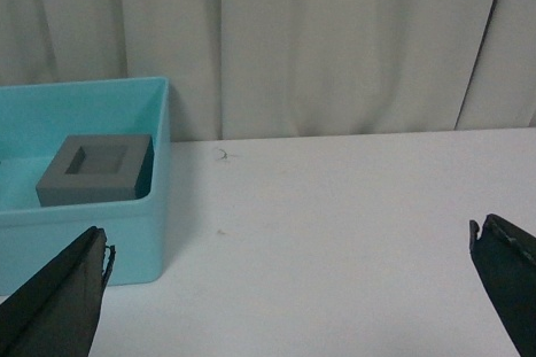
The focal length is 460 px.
Input: Trimming one side off the image so that the square-recess cube seen at (x=95, y=168) stays in, which side goes, the left or right?
Output: right
Input: Poking the square-recess cube seen at (x=95, y=168) so it moves away from the image's vertical centre line: left or right side?
Output: right
